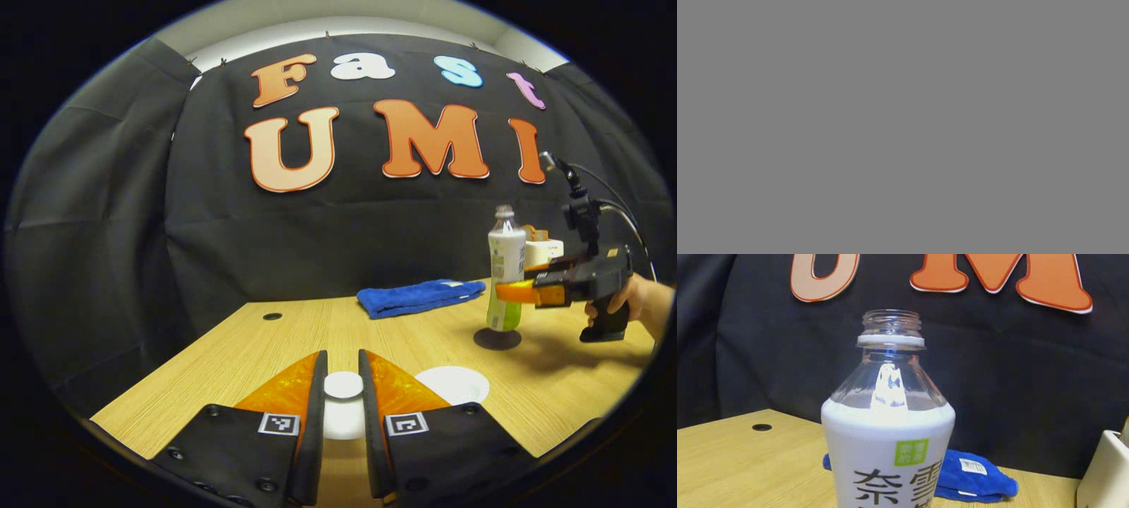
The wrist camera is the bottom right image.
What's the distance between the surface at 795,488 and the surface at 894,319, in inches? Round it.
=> It comes to 13 in.
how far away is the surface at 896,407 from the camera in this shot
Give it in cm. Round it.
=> Estimated at 9 cm.
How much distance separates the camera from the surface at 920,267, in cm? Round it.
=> It's 44 cm away.
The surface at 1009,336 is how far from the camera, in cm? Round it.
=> It's about 39 cm away.
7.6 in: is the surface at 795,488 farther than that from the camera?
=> Yes.
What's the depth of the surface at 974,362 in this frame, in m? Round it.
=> Roughly 0.43 m from the viewpoint.
